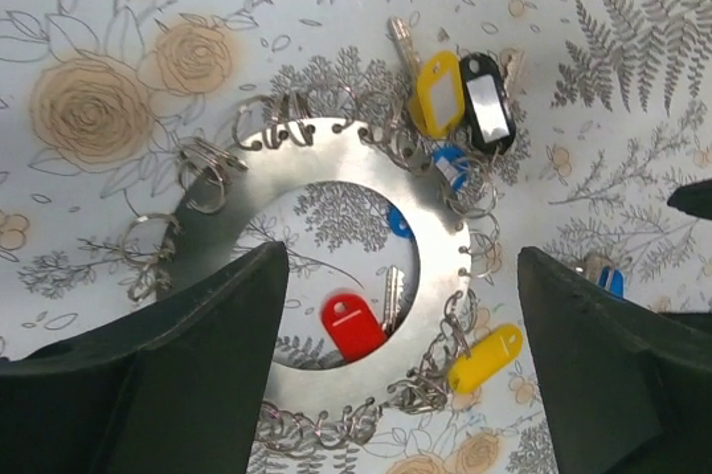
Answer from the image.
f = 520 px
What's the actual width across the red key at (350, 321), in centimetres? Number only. 2.2
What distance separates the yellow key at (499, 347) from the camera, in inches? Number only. 10.9
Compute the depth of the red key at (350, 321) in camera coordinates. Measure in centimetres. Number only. 23.9
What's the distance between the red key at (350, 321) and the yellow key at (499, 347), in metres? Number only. 0.088
